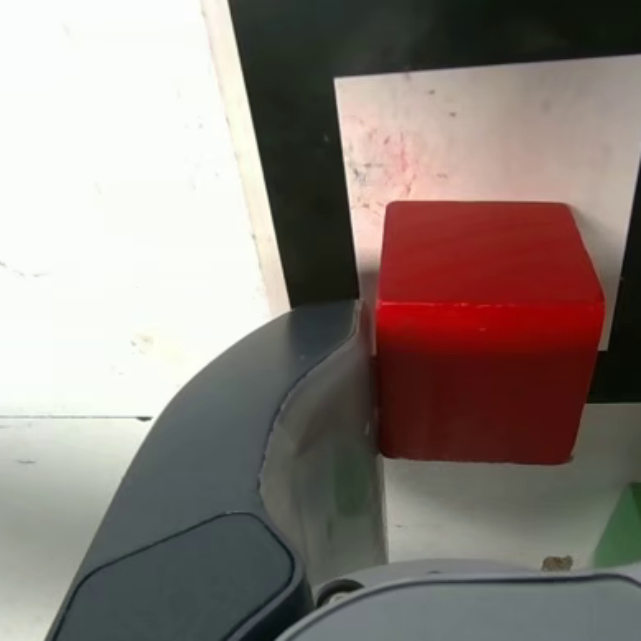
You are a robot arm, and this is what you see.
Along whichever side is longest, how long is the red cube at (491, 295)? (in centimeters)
5.4 centimeters
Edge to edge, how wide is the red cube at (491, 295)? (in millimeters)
37 millimeters
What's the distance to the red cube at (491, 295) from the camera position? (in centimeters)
10.7 centimeters
